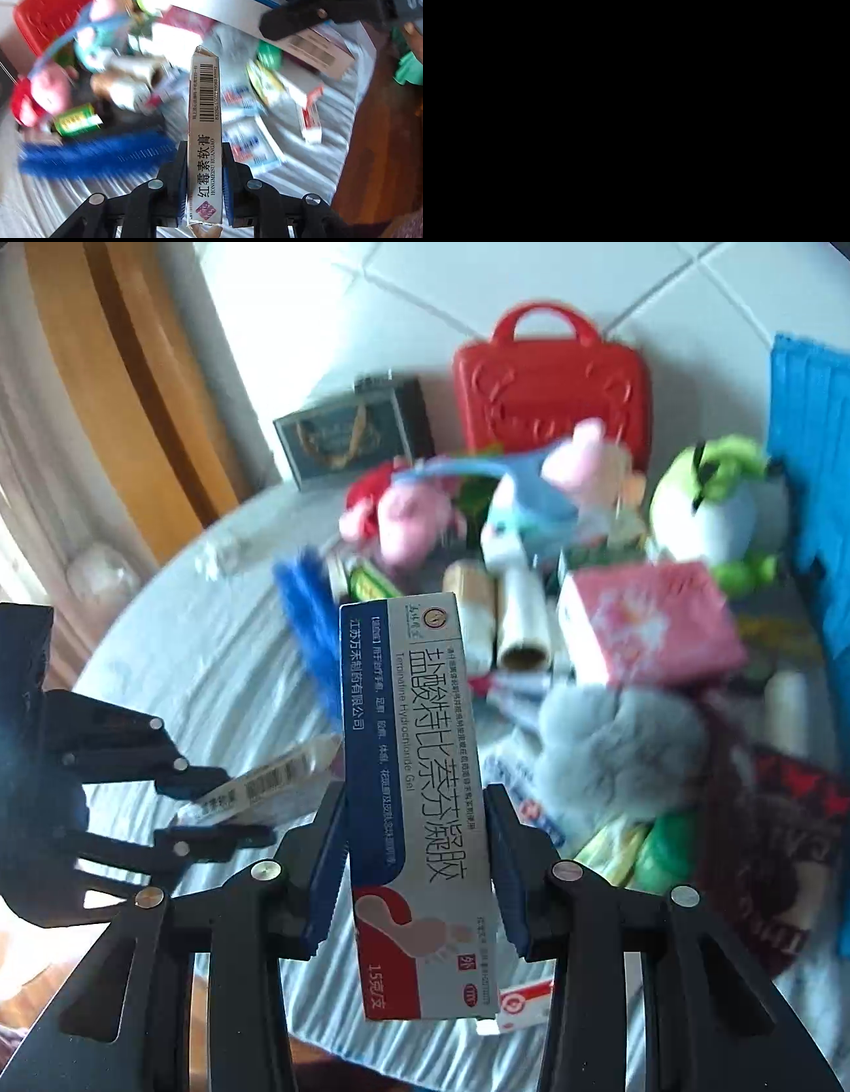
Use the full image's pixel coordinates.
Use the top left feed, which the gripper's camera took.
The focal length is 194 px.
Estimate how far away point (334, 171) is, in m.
0.207
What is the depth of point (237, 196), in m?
0.077
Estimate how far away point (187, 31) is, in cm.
27.8
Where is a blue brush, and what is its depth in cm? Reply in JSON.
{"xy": [93, 156], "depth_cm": 24.7}
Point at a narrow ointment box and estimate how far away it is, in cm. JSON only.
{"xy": [203, 112], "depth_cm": 11.8}
